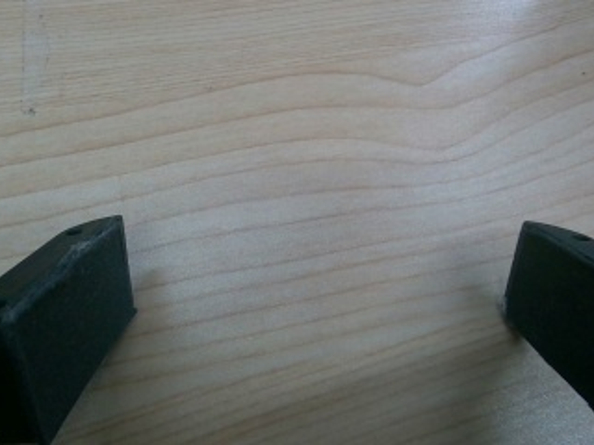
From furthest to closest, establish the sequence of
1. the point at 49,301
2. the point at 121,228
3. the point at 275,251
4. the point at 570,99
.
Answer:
1. the point at 570,99
2. the point at 275,251
3. the point at 121,228
4. the point at 49,301

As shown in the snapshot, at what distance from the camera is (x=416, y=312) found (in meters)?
0.100

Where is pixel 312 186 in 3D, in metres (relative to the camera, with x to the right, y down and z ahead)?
(0.004, -0.010, 0.113)

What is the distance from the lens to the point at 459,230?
10.9cm

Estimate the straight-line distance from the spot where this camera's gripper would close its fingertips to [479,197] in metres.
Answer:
0.048

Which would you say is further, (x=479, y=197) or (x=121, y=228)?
(x=479, y=197)

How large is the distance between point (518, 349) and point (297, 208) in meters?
0.064

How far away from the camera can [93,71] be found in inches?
4.99

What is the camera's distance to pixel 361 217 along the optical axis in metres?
0.110

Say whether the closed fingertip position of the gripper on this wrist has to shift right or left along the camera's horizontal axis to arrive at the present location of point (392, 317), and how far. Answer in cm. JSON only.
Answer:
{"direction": "right", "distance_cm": 1.8}

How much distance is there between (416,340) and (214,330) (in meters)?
0.048

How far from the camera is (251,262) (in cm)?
10.3

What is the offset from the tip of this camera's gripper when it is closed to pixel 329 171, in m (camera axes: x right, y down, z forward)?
(0.004, -0.022, 0.002)

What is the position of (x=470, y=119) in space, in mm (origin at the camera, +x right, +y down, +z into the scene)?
(53, -32, 125)

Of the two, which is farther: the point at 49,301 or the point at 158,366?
the point at 158,366

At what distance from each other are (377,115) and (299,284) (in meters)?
0.059

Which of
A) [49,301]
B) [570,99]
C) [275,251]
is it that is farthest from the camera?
[570,99]

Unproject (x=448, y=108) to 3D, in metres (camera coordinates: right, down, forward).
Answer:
(0.047, -0.035, 0.127)

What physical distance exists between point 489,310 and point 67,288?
9.3 centimetres

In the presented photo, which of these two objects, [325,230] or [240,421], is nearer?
[240,421]

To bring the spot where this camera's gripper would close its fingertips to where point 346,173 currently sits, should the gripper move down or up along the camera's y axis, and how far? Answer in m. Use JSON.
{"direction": "up", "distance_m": 0.022}

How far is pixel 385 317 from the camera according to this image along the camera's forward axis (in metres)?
0.099

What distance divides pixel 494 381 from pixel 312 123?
0.083 m

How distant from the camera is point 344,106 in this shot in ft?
0.411

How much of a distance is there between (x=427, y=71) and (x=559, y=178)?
0.169 feet

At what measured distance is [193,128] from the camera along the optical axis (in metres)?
0.119

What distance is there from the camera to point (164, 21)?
13.7cm
